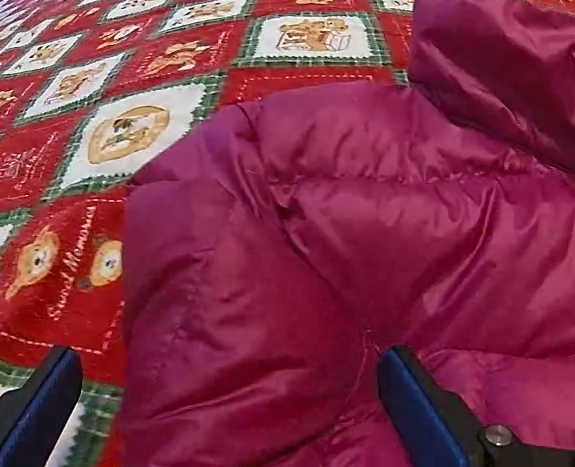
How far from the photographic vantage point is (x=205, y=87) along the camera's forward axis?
224 millimetres

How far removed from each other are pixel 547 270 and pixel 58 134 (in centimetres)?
26.9

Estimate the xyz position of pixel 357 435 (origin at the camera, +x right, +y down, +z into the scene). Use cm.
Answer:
(2.0, 5.3, 9.6)

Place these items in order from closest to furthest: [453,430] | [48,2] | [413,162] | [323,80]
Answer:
[453,430], [413,162], [323,80], [48,2]

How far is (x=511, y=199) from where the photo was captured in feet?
0.374

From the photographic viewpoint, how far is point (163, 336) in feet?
0.327

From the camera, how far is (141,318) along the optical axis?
4.20 inches

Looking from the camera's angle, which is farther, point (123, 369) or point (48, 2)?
point (48, 2)

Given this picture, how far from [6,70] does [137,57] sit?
0.672 ft

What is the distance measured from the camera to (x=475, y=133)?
0.441 ft

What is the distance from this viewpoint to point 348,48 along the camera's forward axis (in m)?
0.238

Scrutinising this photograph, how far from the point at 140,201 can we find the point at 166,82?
0.145 metres

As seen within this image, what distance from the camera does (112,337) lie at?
0.437 ft

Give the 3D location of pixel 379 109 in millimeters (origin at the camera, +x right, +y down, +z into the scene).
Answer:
(34, -44, 137)

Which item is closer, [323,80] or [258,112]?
[258,112]

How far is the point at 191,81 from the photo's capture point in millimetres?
232

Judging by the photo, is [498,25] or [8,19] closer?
[498,25]

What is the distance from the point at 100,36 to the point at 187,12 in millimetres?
91

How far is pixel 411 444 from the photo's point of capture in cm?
8.4

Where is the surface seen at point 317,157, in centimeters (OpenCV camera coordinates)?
(1.0, -2.4, 12.5)

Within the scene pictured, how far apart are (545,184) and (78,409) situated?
18.0cm

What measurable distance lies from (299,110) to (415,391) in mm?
96

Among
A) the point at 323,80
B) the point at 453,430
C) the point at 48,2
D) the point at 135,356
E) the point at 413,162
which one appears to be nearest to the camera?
the point at 453,430
